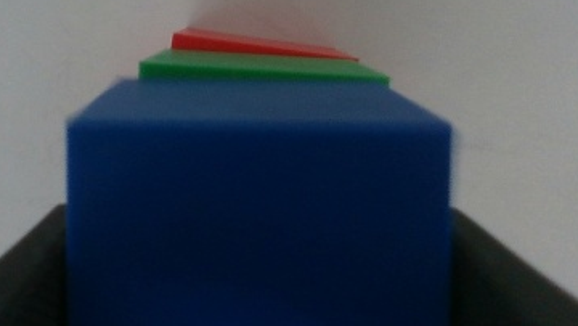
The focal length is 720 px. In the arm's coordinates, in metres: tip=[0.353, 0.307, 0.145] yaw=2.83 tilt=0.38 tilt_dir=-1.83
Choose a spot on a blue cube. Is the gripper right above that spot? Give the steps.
Blue cube: pixel (260, 211)
Going straight down, the gripper lands at: (247, 265)
Gap right in the image ~ 0.001 m
Gap up in the image ~ 0.013 m
Image right, in the arm's axes = (cos(yaw), sin(yaw)) = (cos(2.83), sin(2.83)) = (-0.952, 0.307)
Image up, in the arm's axes = (-sin(yaw), cos(yaw)) = (-0.307, -0.952)
Move = gap right * image right + gap up * image up = 0.001 * (-0.952, 0.307) + 0.013 * (-0.307, -0.952) = (-0.005, -0.012) m
Goal = tip + move = (0.353, 0.307) + (-0.005, -0.012) = (0.348, 0.295) m
Length of the move = sqrt((-0.005)**2 + (-0.012)**2) = 0.013 m
Lined up (within 0.02 m)? 0.013 < 0.02, so yes
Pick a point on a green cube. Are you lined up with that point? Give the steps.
Green cube: pixel (262, 69)
Going straight down, the gripper lands at: (247, 265)
Gap right in the image ~ 0.004 m
Gap up in the image ~ 0.034 m
Image right, in the arm's axes = (cos(yaw), sin(yaw)) = (cos(2.83), sin(2.83)) = (-0.952, 0.307)
Image up, in the arm's axes = (-sin(yaw), cos(yaw)) = (-0.307, -0.952)
Move = gap right * image right + gap up * image up = 0.004 * (-0.952, 0.307) + 0.034 * (-0.307, -0.952) = (-0.014, -0.031) m
Goal = tip + move = (0.353, 0.307) + (-0.014, -0.031) = (0.339, 0.276) m
Length of the move = sqrt((-0.014)**2 + (-0.031)**2) = 0.034 m
Lined up (within 0.02 m)? 0.034 >= 0.02, so no
